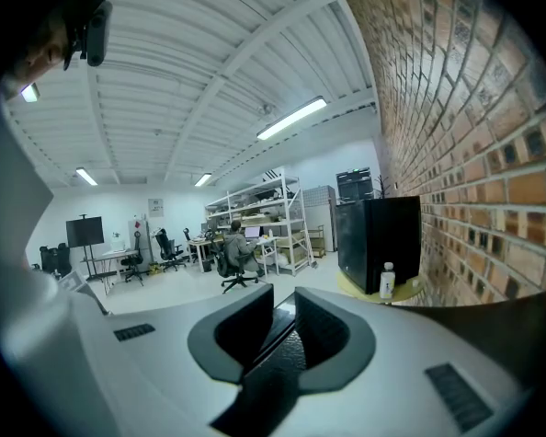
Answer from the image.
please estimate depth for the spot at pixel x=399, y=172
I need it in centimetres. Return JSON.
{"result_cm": 122.8}
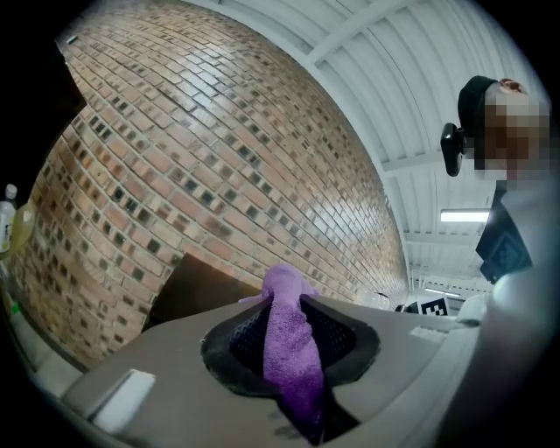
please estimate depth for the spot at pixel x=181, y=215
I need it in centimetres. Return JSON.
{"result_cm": 38.3}
